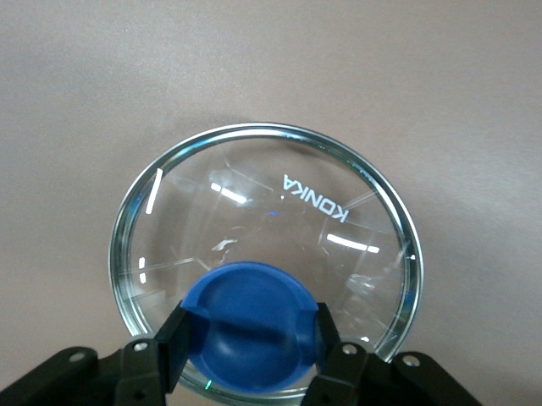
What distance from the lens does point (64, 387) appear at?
9.4 centimetres

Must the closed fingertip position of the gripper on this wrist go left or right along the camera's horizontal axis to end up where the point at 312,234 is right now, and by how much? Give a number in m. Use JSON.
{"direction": "right", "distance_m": 0.035}

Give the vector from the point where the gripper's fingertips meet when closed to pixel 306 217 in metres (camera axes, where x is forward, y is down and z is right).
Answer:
(0.038, -0.055, 0.030)

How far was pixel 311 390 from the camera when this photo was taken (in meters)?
0.087

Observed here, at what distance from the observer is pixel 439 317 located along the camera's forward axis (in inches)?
8.89

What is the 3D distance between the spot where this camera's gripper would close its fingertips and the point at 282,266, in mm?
54

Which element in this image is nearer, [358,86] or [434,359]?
[358,86]

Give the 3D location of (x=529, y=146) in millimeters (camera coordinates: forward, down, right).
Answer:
(202, -37, 159)

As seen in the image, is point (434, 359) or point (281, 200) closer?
point (281, 200)

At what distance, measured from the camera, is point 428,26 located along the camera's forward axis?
0.191 metres

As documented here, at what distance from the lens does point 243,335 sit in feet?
0.471

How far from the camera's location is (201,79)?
0.201m

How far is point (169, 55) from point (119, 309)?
0.509 ft

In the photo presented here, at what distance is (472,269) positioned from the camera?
0.717 feet

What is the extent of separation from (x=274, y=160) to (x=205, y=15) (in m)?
0.096

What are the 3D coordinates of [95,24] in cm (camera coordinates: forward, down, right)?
(19.7, -11.1, -10.8)

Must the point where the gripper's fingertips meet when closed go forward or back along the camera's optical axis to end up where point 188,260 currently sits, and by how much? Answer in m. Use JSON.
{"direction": "forward", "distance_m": 0.048}

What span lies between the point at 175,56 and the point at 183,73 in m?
0.011

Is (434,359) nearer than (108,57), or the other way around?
(108,57)

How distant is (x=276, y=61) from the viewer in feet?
0.648

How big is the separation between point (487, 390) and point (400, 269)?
5.06 inches

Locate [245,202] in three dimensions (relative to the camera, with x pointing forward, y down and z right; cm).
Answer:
(20.2, -0.3, -1.7)

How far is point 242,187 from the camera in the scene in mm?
200

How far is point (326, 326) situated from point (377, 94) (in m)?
0.141
